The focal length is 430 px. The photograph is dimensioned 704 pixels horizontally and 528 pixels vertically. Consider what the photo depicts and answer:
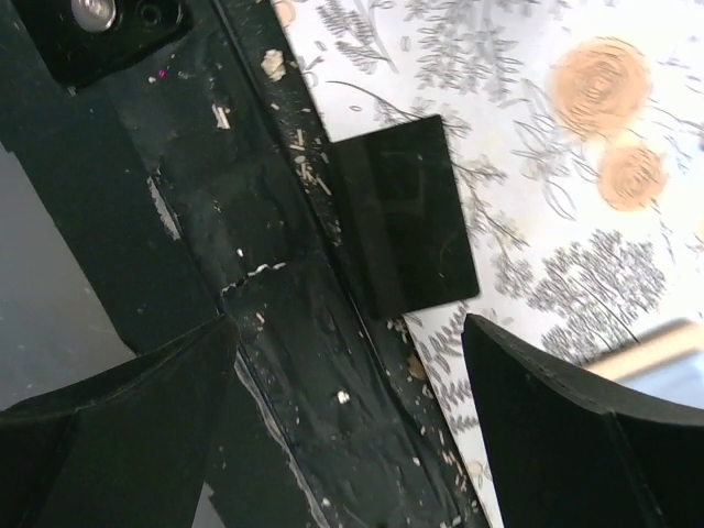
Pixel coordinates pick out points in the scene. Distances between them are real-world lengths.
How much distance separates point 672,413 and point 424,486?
18.6 centimetres

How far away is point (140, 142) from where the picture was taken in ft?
0.67

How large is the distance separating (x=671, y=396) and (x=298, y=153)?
8.21 inches

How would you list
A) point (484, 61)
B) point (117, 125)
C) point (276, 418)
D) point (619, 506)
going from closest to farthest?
point (619, 506), point (484, 61), point (117, 125), point (276, 418)

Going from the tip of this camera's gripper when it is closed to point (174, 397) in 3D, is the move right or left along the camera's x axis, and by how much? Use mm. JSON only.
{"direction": "left", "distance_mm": 39}

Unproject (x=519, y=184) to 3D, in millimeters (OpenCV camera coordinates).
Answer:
(74, -37, 191)

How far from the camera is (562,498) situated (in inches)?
3.14

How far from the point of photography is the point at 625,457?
0.06 m

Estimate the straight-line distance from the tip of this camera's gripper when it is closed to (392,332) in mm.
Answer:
70

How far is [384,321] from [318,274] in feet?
0.13

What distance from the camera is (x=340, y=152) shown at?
194mm

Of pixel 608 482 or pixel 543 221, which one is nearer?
pixel 608 482

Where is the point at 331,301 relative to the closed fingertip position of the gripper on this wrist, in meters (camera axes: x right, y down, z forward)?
(-0.009, -0.003, 0.066)

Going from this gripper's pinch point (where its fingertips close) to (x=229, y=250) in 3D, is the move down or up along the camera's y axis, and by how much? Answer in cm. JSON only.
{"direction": "up", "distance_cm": 2.9}

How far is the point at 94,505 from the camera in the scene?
7.0cm

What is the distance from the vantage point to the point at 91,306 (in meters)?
0.22

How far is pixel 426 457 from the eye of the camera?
229mm

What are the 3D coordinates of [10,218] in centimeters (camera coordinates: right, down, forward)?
(-17.4, -2.5, 21.6)

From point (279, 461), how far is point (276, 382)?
0.05 metres

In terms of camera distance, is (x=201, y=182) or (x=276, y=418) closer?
(x=201, y=182)

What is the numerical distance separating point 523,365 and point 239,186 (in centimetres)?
15.5

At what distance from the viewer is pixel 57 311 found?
0.739 ft

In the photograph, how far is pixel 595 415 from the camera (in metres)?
0.07

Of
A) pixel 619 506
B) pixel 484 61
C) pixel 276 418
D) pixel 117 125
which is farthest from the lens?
pixel 276 418

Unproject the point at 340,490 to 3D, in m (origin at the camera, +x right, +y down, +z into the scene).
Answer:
(-0.007, 0.121, 0.234)

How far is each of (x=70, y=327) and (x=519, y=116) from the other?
0.24 metres

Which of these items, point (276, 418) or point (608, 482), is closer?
point (608, 482)
